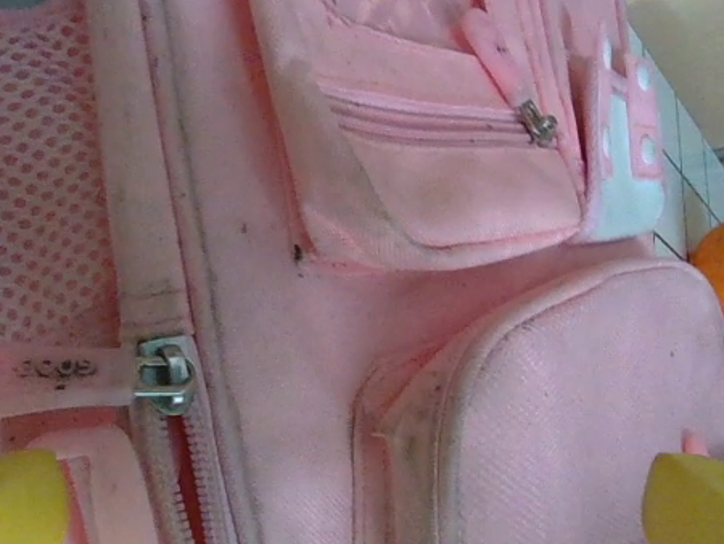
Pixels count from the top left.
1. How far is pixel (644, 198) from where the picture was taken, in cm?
Approx. 26.9 cm.
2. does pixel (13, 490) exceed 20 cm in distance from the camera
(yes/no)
No.
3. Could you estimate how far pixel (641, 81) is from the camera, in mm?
Approx. 278 mm.
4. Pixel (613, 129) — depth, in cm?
Approx. 24.4 cm.
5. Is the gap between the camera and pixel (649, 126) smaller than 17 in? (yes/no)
Yes.
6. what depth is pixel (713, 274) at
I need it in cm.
Approx. 59.6 cm.
